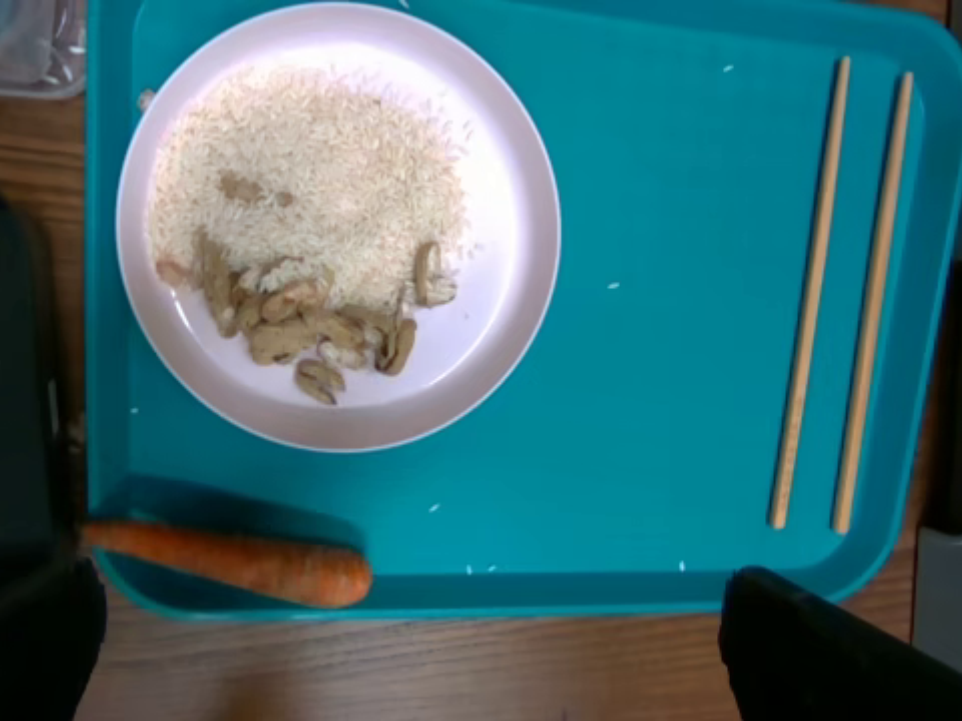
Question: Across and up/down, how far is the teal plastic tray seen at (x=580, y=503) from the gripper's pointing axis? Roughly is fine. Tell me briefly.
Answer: Shift 8 cm to the right and 14 cm down.

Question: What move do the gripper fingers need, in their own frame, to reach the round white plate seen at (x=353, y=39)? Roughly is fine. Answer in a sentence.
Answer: It's 3 cm to the left, 7 cm up and 23 cm forward.

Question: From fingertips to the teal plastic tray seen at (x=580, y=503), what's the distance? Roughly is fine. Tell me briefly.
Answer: Around 25 cm to the teal plastic tray.

